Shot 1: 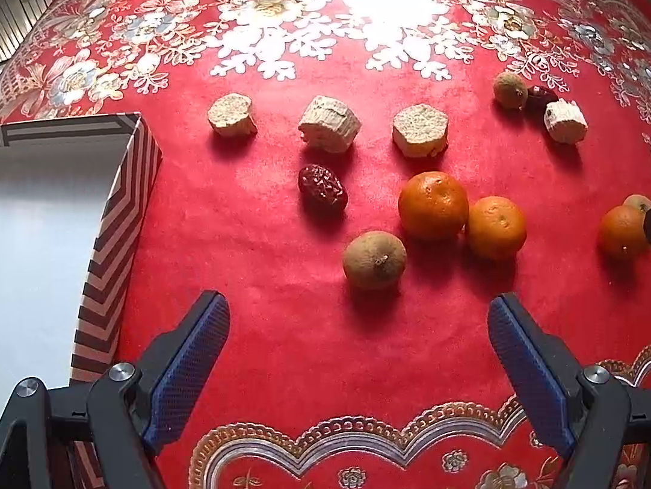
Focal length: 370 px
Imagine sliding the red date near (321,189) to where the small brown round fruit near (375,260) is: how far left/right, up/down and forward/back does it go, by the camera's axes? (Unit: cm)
2.4 centimeters to the right, 3.0 centimeters down, 2.5 centimeters back.
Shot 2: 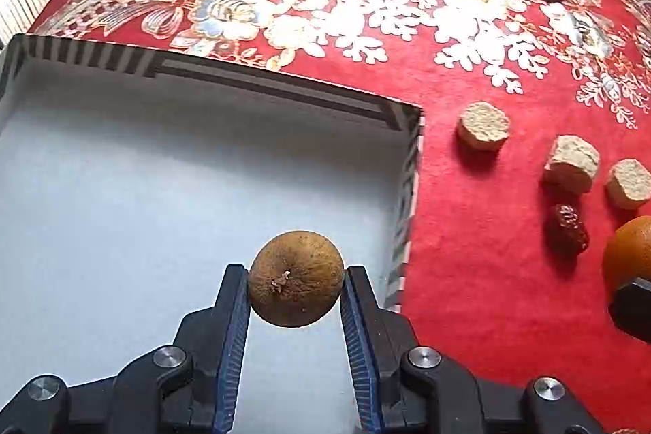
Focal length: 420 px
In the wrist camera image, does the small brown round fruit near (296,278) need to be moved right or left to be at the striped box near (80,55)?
Left.
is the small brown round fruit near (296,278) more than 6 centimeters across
No.
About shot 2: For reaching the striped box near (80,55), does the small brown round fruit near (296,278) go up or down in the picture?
Up.
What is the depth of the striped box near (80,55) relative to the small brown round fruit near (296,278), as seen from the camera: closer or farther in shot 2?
Farther.
